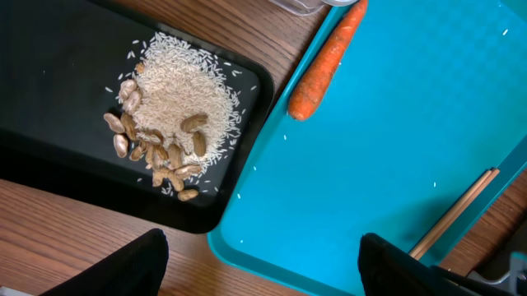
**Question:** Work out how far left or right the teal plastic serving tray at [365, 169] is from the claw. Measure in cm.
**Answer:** Right: 12.0 cm

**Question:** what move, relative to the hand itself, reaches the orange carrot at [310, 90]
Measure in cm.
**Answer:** Right: 4.4 cm; up: 0.9 cm; forward: 18.4 cm

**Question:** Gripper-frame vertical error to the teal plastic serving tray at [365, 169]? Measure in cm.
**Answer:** Down: 8.9 cm

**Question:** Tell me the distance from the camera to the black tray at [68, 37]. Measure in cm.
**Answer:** 24.4 cm

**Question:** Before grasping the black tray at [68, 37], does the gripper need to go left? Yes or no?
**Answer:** Yes

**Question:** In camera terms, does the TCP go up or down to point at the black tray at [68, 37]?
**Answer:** Up

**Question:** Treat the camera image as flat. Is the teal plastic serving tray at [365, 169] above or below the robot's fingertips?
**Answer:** Above

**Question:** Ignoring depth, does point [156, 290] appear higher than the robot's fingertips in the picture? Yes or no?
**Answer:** No

